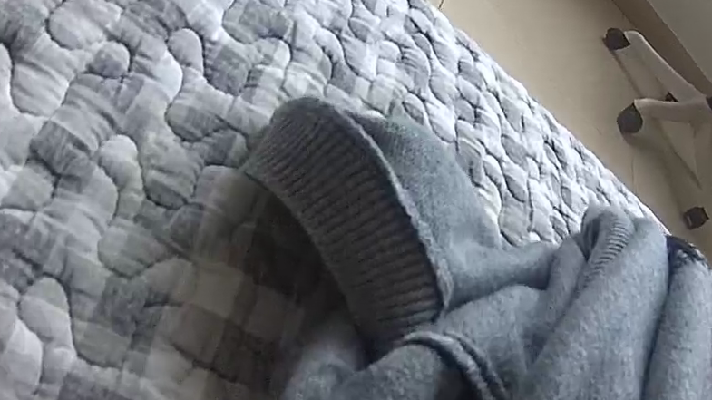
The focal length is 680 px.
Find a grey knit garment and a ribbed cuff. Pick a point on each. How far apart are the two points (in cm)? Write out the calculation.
Grey knit garment: pixel (598, 350), depth ≈ 15.9 cm
Ribbed cuff: pixel (316, 158), depth ≈ 17.8 cm
Difference across the image ≈ 8.6 cm
Depth difference = 17.8 − 15.9 = 1.9 cm
Straight-line distance = √(difference across the image² + depth difference²) = √(8.6² + 1.9²) = 8.8 cm
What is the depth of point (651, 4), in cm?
187.3
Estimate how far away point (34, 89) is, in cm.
16.2
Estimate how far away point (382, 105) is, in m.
0.26
